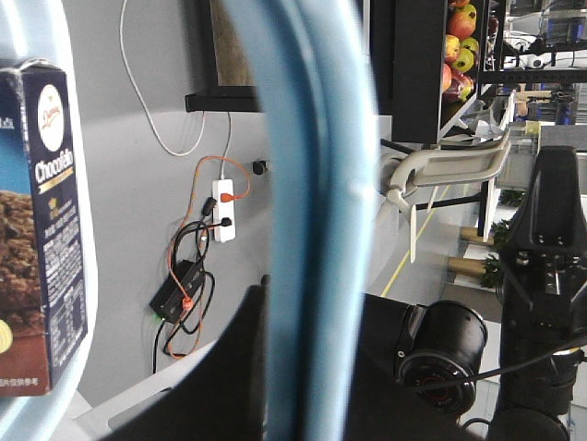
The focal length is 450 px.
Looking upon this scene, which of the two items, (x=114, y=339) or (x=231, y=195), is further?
(x=231, y=195)

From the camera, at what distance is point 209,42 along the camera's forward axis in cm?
133.5

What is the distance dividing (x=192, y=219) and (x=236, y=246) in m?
0.32

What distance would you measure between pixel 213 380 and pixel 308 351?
0.055 feet

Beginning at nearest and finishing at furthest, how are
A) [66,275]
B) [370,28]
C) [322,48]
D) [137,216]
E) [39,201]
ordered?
[322,48]
[39,201]
[66,275]
[370,28]
[137,216]

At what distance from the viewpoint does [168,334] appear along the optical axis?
58.12 inches

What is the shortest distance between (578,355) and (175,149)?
3.971 ft

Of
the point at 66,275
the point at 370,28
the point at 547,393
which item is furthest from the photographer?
the point at 370,28

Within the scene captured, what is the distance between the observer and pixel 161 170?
132.8 centimetres

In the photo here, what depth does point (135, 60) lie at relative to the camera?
1.19m

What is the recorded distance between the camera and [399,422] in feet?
0.21

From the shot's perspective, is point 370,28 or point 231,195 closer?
point 370,28

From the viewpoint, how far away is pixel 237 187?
170.0cm

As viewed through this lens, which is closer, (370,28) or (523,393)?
(523,393)

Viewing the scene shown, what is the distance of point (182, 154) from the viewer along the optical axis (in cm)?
140.0

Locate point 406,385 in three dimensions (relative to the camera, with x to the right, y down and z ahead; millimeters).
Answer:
(125, 184, 522)

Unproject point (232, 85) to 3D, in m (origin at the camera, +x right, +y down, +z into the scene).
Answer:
(-0.180, -0.395, 1.314)

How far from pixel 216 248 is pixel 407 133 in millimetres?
848

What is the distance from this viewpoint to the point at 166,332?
1466 mm

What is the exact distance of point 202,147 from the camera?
1478 mm

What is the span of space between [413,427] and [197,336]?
1640 mm

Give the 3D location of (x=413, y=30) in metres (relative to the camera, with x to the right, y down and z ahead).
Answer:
(0.262, -0.417, 0.997)
